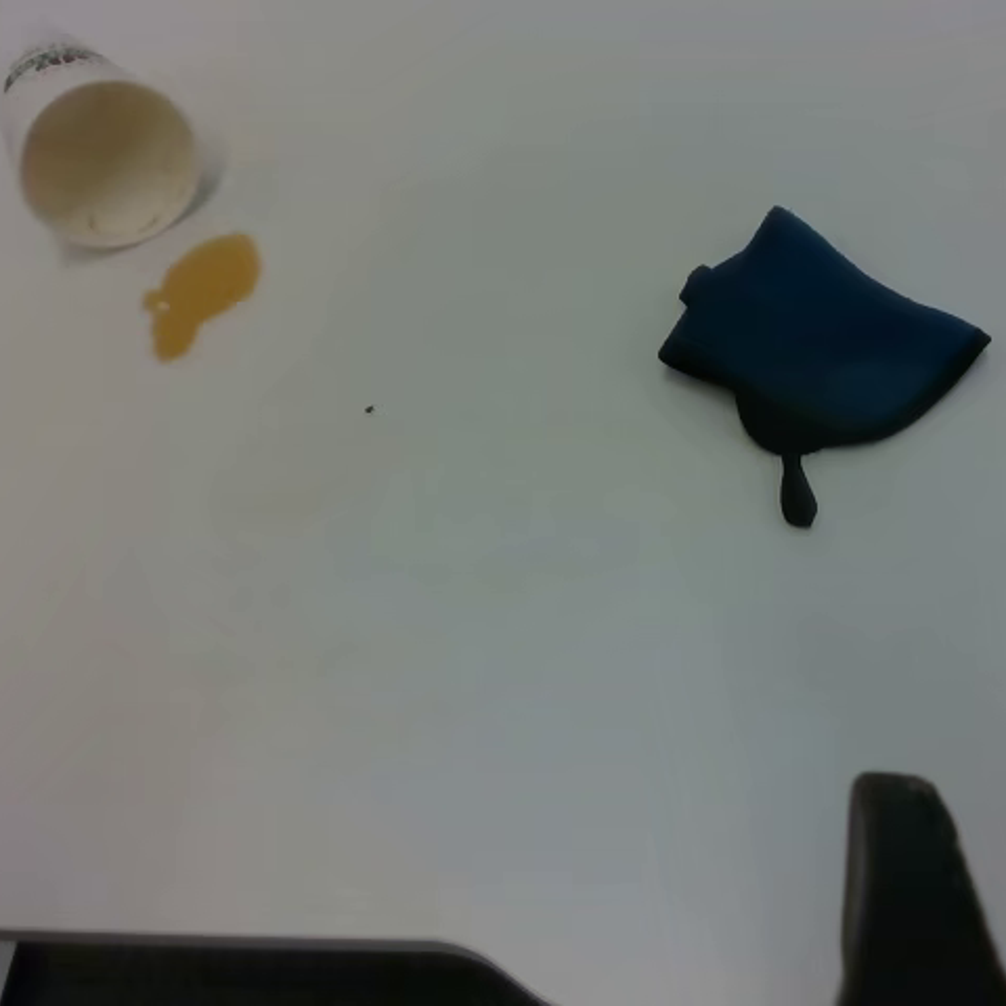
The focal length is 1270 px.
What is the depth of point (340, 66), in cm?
72.9
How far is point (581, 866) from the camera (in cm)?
47.8
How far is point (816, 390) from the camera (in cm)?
57.2
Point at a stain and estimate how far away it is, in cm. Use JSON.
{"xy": [202, 294], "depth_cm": 64.3}
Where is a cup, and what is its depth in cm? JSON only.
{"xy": [101, 151], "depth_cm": 63.9}
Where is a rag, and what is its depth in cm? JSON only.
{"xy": [820, 353], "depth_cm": 58.3}
